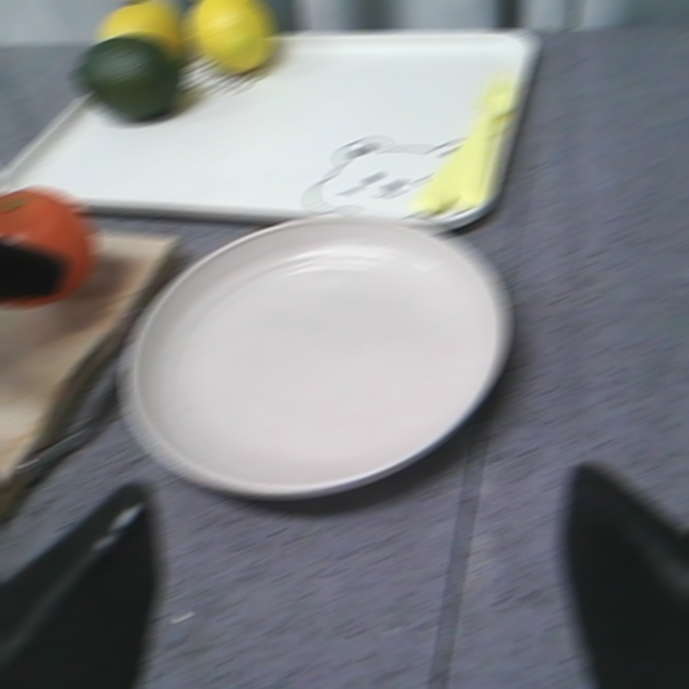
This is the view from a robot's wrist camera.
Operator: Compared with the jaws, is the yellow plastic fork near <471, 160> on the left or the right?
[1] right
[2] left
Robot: 1
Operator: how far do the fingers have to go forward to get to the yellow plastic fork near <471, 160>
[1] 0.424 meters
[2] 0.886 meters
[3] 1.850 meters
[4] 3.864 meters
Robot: 1
